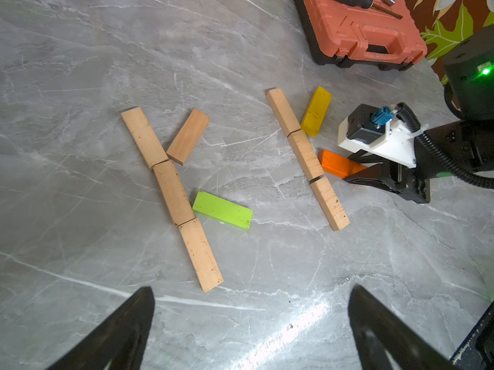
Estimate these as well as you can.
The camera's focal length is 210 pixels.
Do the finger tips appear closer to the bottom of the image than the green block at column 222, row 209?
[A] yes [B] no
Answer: A
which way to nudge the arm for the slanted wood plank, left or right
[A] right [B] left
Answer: B
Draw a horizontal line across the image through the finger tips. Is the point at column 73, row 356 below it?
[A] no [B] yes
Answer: B
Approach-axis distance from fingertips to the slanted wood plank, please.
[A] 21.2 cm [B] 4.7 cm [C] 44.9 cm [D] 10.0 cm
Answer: A
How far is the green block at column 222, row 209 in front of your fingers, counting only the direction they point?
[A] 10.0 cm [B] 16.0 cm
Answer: B
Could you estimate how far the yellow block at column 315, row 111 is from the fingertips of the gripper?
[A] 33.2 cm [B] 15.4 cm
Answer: A
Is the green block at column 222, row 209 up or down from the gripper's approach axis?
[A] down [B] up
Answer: A
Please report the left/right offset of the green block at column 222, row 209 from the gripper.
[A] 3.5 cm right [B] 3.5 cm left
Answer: B
